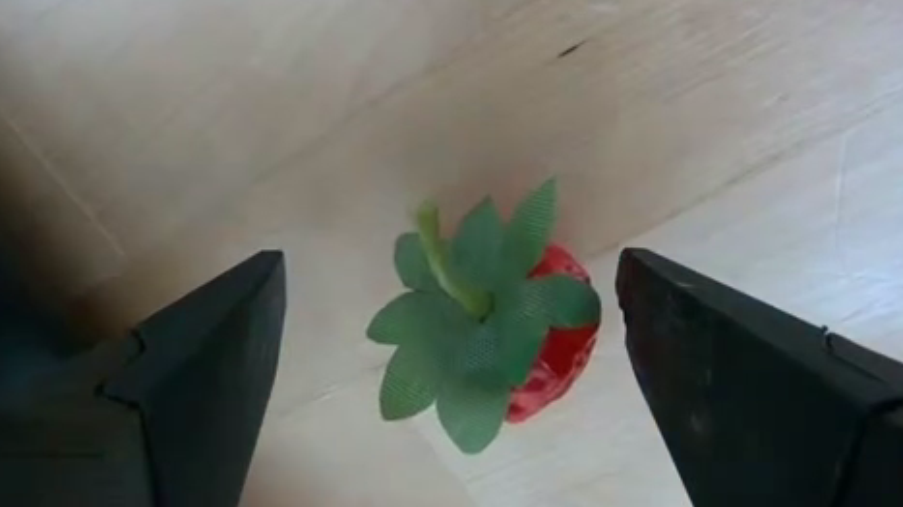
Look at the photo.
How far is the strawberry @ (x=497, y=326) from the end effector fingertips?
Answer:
Around 0.6 inches, I'd say.
